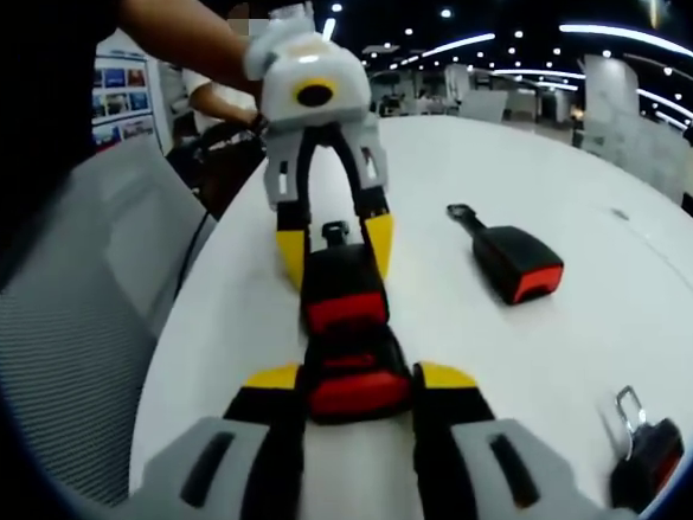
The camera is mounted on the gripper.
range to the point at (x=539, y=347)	11.2 centimetres
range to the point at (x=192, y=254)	28.3 centimetres
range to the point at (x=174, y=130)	154.6 centimetres
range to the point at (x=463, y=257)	19.4 centimetres
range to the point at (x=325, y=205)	32.0 centimetres
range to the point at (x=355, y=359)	10.9 centimetres
